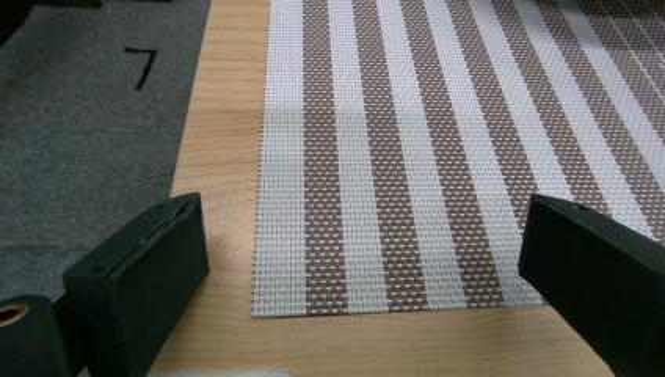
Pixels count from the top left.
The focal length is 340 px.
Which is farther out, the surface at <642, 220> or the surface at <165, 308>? the surface at <642, 220>
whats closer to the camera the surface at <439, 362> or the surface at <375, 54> the surface at <439, 362>
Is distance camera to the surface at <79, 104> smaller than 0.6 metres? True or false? false
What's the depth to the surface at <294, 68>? 0.135 metres
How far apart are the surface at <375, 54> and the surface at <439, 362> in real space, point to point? 0.114 metres
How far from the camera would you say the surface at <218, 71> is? 0.132 metres
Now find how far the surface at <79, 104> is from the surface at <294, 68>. 1.044 metres
